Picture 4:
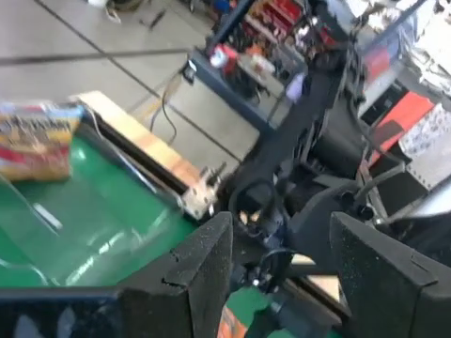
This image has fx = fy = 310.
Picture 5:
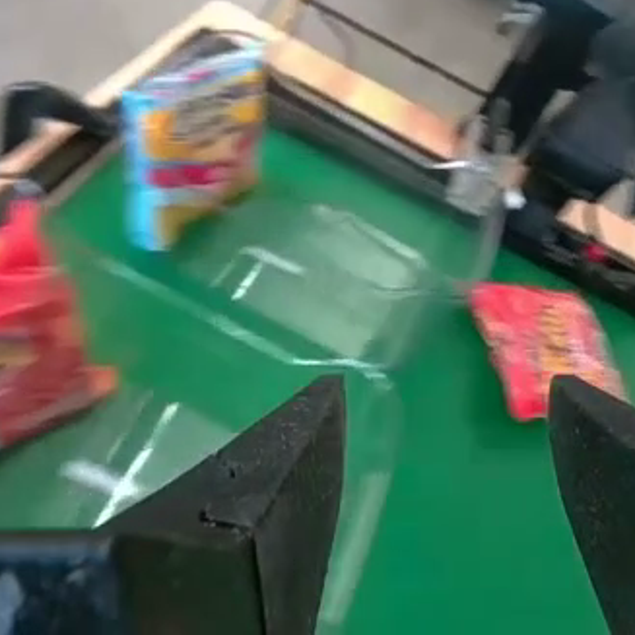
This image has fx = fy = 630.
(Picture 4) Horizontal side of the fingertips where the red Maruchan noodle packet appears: left
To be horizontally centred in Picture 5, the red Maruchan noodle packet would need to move left.
